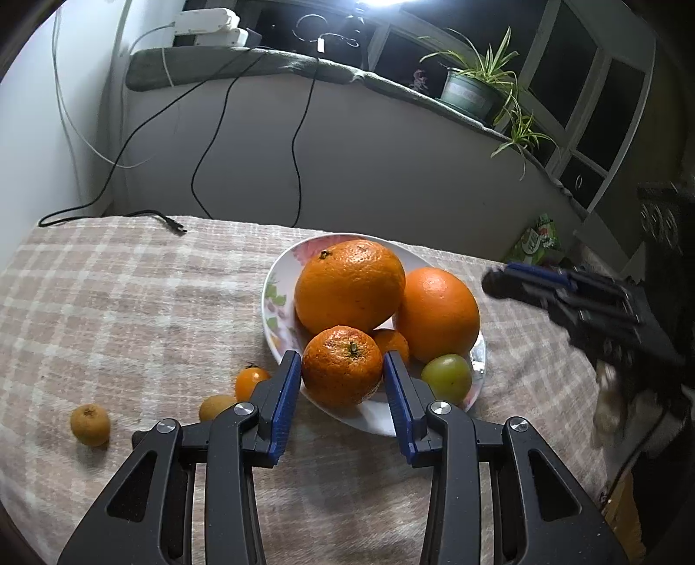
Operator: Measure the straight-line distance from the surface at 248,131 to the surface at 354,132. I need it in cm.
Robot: around 20 cm
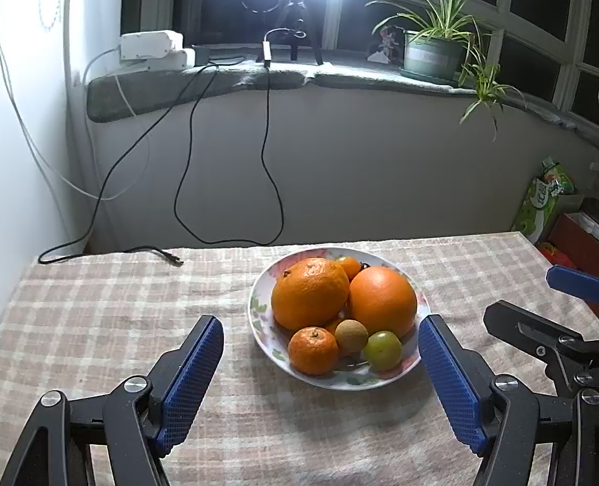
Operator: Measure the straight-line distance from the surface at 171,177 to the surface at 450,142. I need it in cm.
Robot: around 62 cm
